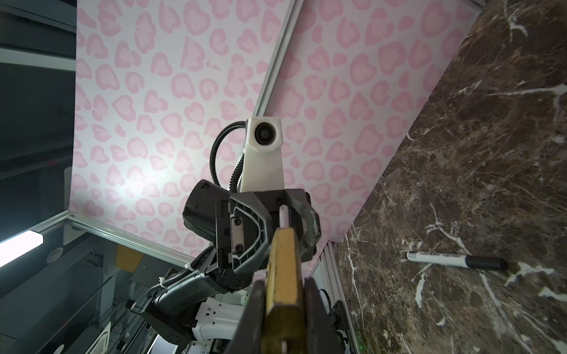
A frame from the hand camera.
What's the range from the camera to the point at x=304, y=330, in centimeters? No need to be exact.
about 7 cm
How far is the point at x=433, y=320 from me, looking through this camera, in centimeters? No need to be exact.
about 29 cm
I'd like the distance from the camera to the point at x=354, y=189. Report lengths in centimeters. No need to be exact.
about 66 cm
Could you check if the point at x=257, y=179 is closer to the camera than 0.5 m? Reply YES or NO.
YES
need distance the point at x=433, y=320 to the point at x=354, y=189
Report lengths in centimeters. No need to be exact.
about 40 cm
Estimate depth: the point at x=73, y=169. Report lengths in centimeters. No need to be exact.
about 69 cm
